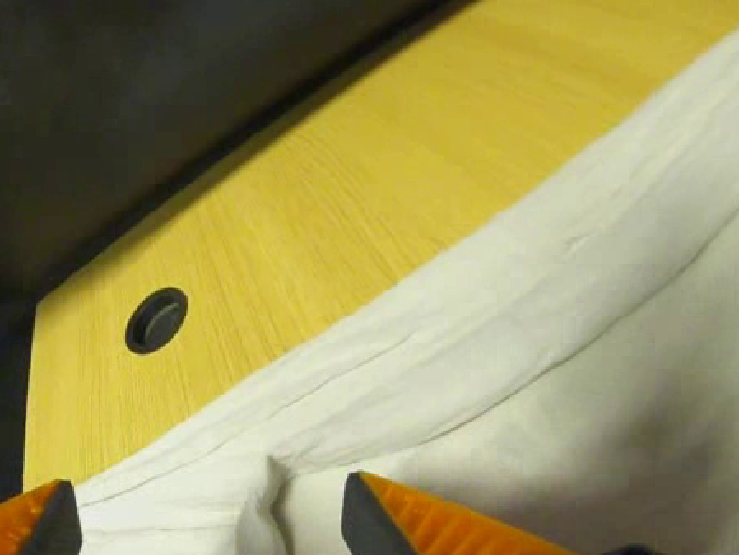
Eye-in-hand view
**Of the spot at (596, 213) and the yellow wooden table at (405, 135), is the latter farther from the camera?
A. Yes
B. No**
A

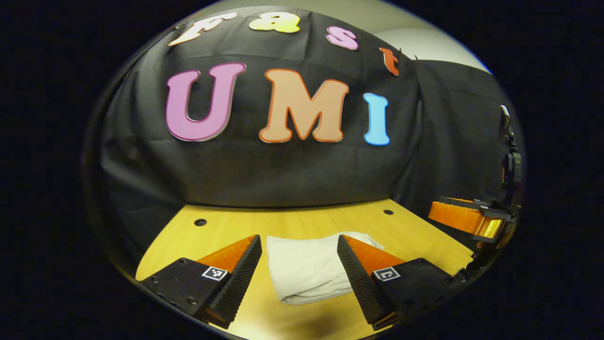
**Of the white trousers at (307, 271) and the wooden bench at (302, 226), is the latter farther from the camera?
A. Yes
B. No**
A

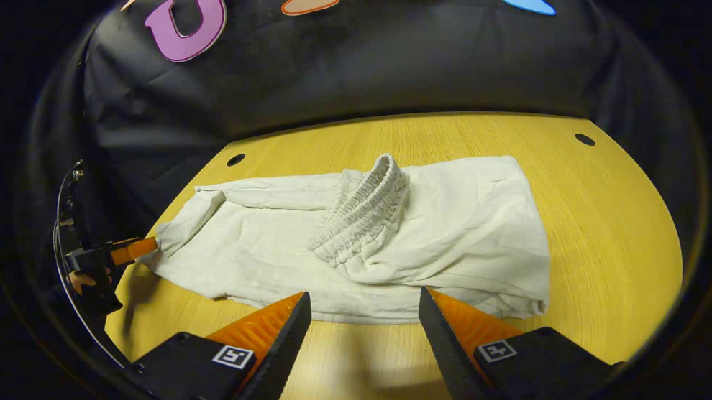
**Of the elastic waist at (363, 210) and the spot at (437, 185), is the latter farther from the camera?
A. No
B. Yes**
B

